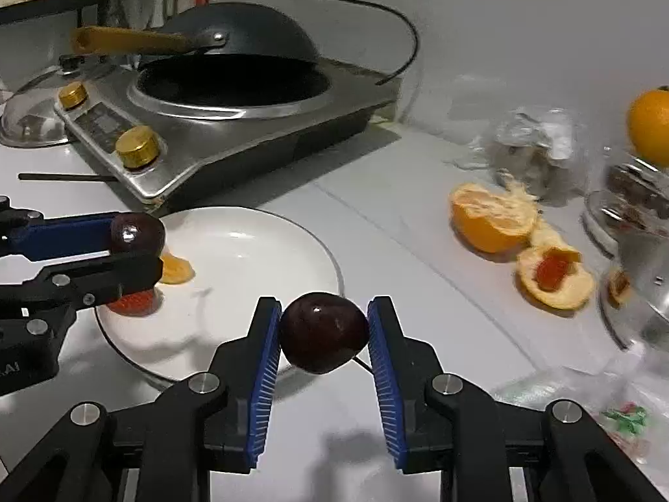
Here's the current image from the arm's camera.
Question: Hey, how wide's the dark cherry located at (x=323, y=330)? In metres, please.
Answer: 0.026m.

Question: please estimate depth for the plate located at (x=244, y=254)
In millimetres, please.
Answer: 337mm.

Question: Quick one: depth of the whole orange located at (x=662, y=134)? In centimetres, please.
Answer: 32.0cm.

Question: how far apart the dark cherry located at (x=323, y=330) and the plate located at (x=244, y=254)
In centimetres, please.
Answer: 23.7cm.

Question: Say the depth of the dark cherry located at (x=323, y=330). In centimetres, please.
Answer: 11.0cm.

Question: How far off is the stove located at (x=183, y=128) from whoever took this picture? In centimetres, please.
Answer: 38.3cm.

